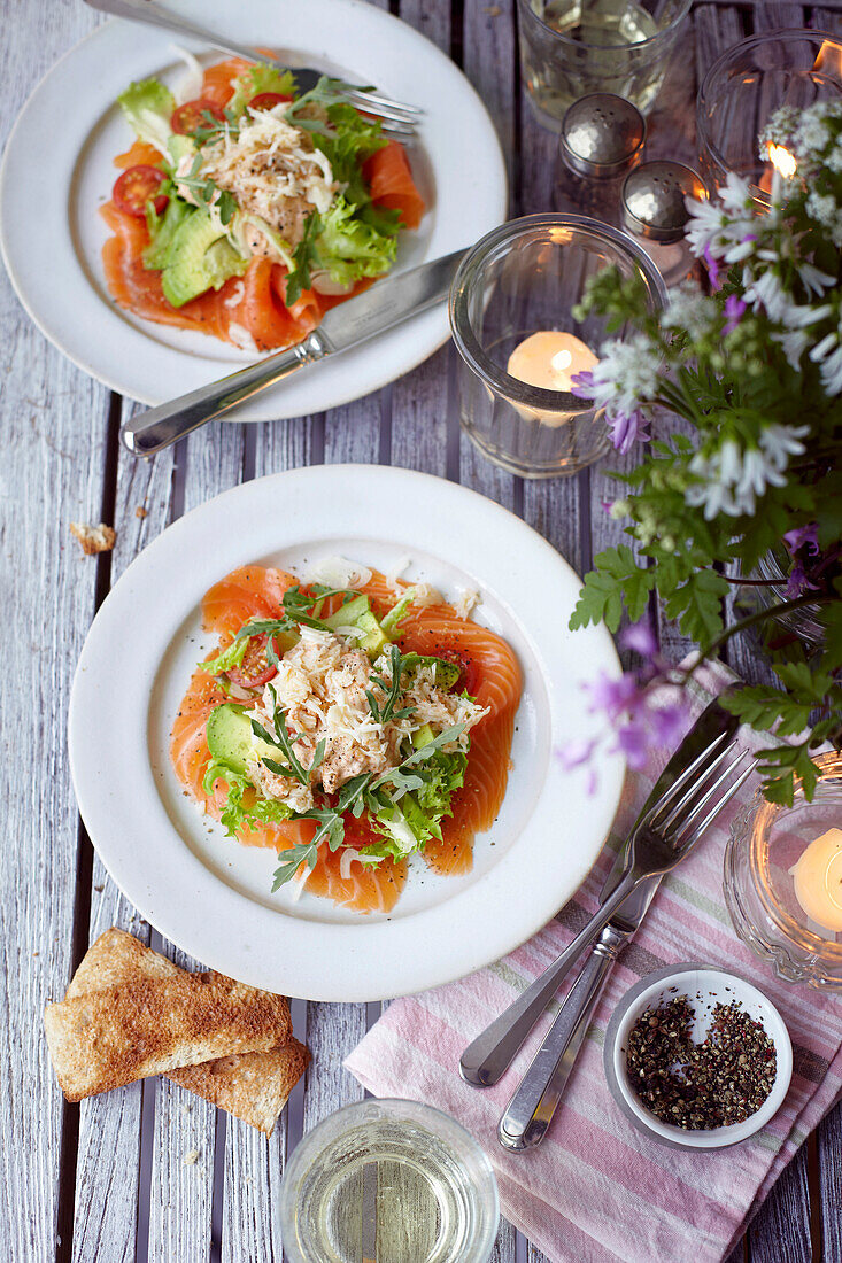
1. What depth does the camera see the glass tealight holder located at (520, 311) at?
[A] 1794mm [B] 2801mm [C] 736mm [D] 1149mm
C
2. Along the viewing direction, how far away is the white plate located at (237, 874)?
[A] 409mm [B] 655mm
B
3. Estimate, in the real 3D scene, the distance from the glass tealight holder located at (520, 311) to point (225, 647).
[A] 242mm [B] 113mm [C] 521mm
A
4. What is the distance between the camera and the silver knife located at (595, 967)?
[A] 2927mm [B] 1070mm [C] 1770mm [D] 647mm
D
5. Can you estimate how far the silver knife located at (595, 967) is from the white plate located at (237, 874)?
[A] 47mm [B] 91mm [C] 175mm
C
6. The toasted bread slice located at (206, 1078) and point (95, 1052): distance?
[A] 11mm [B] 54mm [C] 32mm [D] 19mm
B
